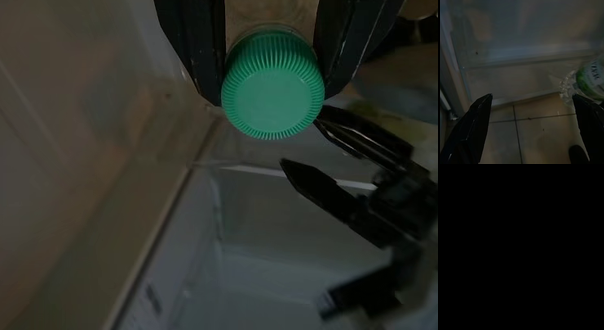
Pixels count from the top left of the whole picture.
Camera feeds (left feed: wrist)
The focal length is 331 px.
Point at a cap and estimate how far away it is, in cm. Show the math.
Position in the image: (272, 93)
Opposite edges: (223, 84), (323, 84)
Size in pixels = 323 - 223 = 100 px
Physical size: about 2.7 cm
Distance from the camera = focal length * physical size / size in pixels = 331 * 2.7 / 100 = 8.9 cm
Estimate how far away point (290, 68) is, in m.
0.085
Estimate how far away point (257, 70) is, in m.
0.086
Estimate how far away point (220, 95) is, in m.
0.095
